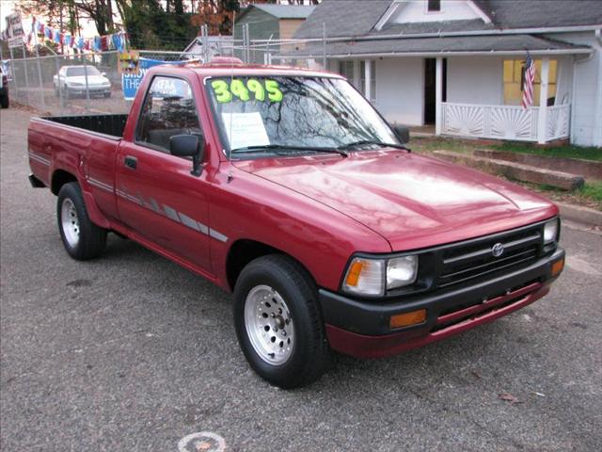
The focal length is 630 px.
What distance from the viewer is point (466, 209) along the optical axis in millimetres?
3447

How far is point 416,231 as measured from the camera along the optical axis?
3123 mm

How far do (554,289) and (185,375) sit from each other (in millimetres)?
3126

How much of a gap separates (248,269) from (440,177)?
4.51 ft

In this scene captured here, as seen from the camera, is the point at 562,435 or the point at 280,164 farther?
the point at 280,164

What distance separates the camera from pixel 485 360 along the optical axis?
3.93 meters

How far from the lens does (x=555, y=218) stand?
3.85m

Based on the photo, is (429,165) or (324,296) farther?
(429,165)

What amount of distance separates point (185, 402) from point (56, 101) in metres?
19.2

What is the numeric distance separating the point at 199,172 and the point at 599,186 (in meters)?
6.18

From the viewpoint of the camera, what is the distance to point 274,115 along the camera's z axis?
429 centimetres

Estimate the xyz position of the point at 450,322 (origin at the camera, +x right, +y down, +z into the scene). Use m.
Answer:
(0.78, 0.51, 3.29)

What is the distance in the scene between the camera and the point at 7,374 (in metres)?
3.87

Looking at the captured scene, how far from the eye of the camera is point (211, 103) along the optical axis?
4.16 meters

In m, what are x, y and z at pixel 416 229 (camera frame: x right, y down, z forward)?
(0.58, 0.02, 3.14)

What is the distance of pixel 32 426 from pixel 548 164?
962 centimetres

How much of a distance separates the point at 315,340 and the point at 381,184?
101 cm

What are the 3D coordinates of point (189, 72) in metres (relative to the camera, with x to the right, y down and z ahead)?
(-0.78, -1.08, 4.39)

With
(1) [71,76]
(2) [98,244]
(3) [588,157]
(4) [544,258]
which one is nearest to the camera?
(4) [544,258]

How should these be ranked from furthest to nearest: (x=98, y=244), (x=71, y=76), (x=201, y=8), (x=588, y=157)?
1. (x=201, y=8)
2. (x=71, y=76)
3. (x=588, y=157)
4. (x=98, y=244)

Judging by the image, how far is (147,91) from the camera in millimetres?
4883

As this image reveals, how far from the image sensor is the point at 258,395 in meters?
3.55

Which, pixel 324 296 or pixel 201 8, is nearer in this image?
pixel 324 296
